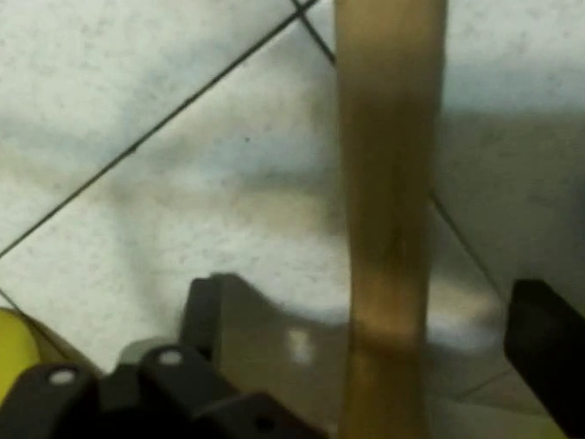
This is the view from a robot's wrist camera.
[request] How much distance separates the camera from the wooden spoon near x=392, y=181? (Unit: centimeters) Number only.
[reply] 14.6
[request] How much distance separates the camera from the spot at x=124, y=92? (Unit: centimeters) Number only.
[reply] 14.9
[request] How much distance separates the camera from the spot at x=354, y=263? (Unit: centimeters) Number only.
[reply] 15.7
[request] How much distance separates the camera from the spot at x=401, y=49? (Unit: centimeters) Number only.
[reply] 13.3
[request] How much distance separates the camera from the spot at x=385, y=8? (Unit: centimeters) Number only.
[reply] 12.9
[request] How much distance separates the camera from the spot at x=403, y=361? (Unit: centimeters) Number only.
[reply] 16.3
